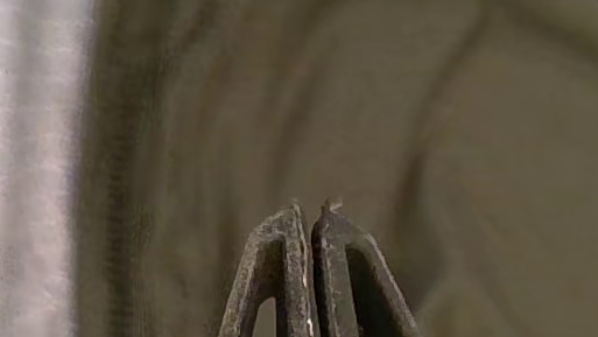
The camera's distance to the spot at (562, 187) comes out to twenty-seven centimetres.
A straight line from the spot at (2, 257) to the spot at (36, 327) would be two centimetres long.
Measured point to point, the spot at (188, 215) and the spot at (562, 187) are thirteen centimetres apart.
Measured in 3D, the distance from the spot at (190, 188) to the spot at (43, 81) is five centimetres.
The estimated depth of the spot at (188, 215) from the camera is twenty-one centimetres.
